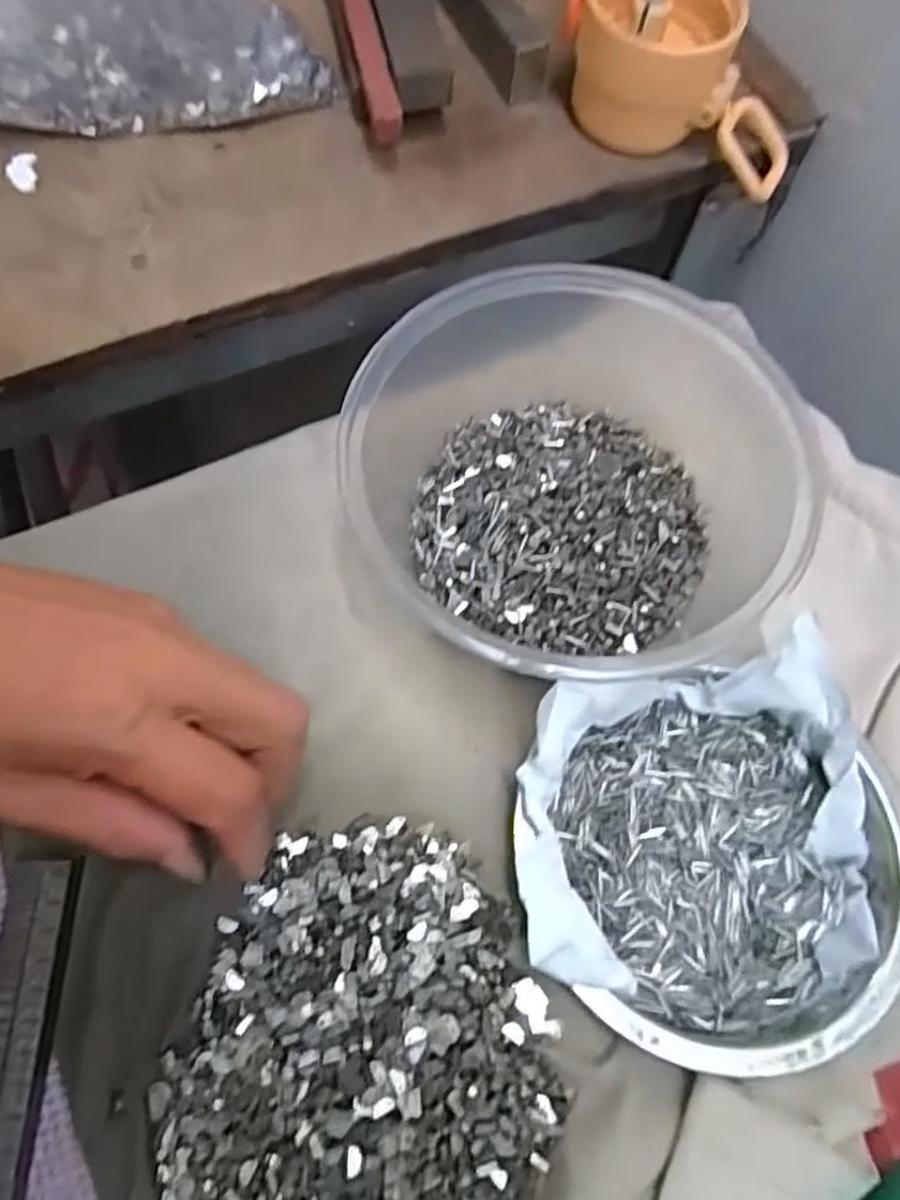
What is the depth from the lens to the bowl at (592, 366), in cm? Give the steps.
Edge pixels: (337, 471), (825, 471)
True size across the line of sight ≈ 16.6 cm
Apparent size = 825 − 337 = 488 px
Focal length ≈ 730 px
Depth = focal length × true size / apparent size = 730 × 16.6 / 488 = 24.8 cm
